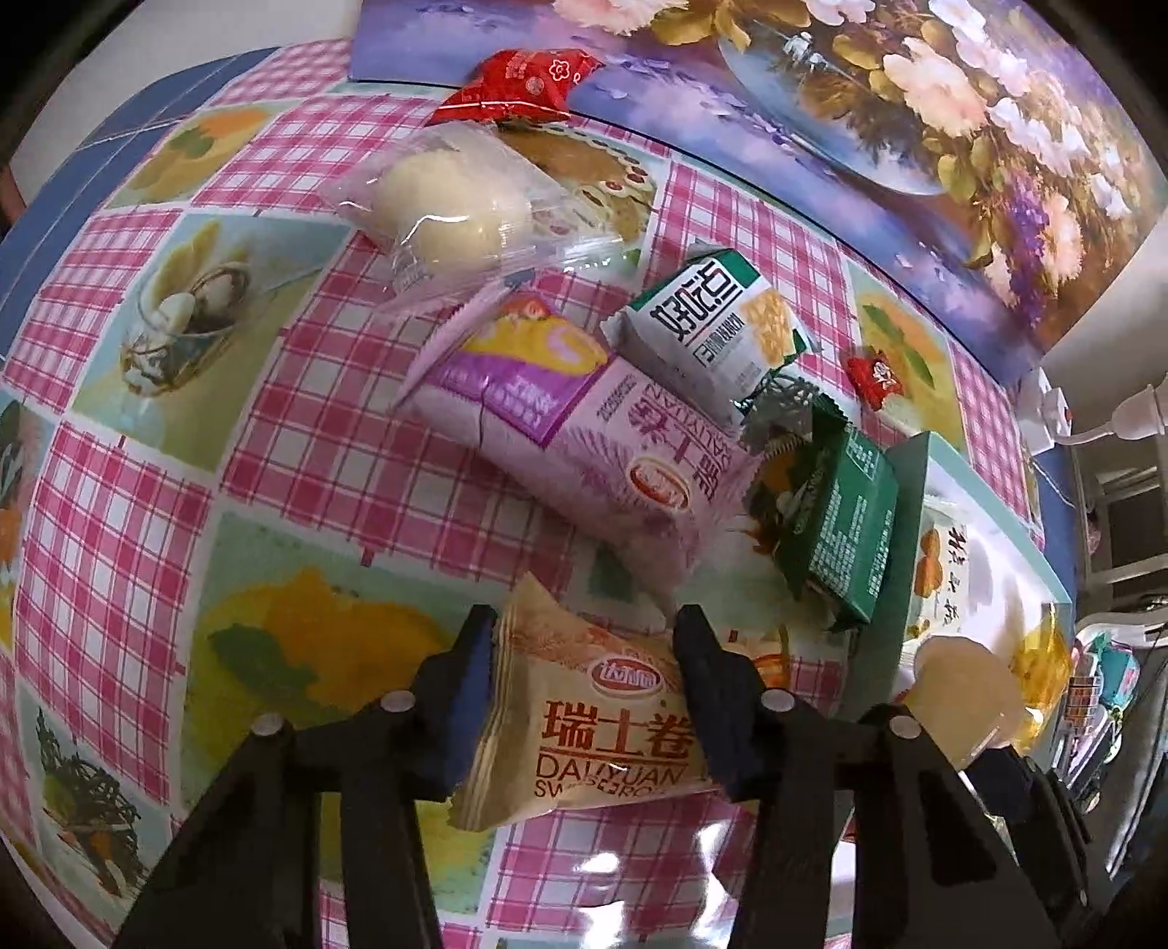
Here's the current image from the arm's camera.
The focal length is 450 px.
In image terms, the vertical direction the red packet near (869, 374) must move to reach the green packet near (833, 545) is down.
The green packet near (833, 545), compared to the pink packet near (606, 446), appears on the right side in the image.
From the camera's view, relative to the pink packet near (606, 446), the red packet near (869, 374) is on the right.
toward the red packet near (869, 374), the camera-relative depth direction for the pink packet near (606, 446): farther
